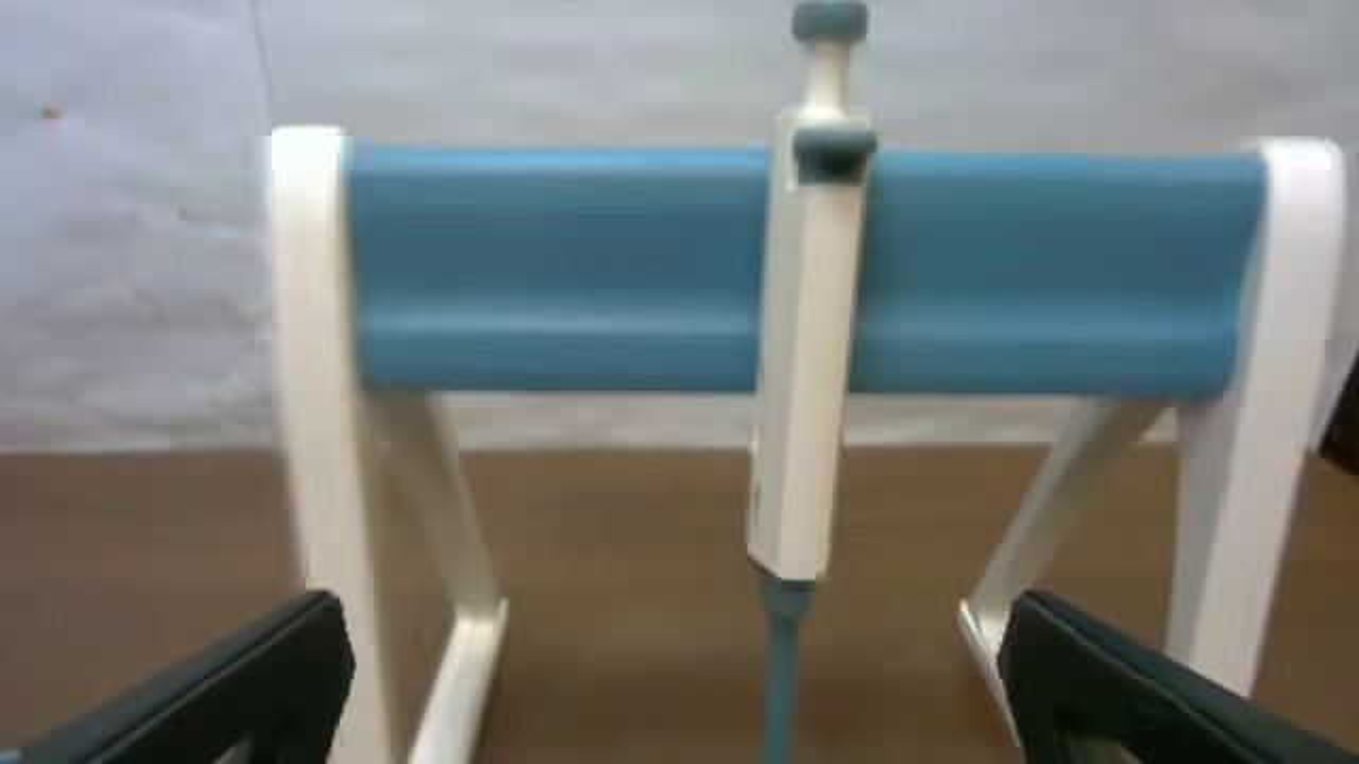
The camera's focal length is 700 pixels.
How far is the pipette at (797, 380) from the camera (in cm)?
19.3
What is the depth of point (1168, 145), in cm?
46.9
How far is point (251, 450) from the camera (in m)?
0.551
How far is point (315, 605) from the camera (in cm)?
8.8
